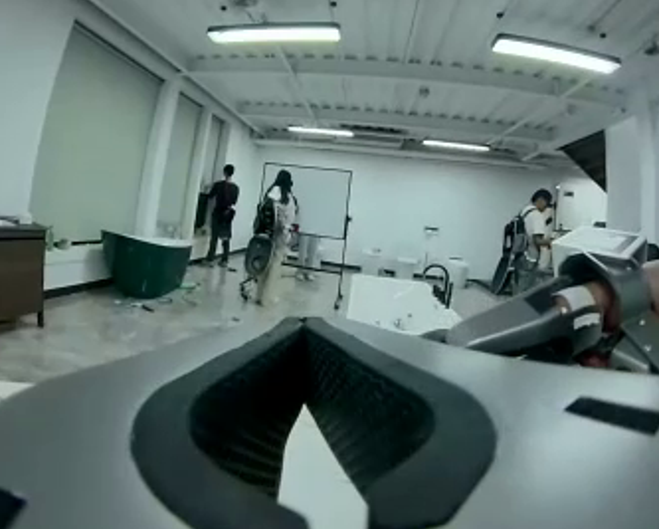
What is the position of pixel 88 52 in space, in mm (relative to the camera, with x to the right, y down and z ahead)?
(-2463, -1979, 1919)

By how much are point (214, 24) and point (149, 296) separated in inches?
121.26

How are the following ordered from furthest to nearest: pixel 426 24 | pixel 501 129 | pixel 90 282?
pixel 501 129 → pixel 90 282 → pixel 426 24

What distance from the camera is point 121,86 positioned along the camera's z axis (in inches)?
99.57

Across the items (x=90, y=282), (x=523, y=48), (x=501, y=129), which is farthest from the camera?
(x=501, y=129)

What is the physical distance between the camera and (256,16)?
1853mm

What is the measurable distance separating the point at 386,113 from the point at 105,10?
4096mm

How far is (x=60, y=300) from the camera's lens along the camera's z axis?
7.590 ft

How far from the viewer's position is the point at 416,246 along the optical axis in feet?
17.257

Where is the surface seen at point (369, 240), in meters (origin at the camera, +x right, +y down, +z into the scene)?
(0.693, -0.401, 5.269)

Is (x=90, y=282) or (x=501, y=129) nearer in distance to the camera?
(x=90, y=282)

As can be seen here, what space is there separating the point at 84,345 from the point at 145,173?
243.9 centimetres

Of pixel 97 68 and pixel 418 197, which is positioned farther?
pixel 418 197

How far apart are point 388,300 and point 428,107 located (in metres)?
3.115

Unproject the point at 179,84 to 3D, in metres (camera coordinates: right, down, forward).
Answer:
(-2.077, -2.379, 3.251)

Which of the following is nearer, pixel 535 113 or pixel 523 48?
pixel 523 48

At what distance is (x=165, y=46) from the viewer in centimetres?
253.8

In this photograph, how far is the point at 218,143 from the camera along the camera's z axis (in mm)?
4580

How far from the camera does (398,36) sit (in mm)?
2359

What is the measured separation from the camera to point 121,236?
8.621ft

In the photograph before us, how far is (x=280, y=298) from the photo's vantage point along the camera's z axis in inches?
158.52

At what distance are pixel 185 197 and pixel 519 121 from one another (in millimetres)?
5512

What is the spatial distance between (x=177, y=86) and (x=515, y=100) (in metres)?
4.745
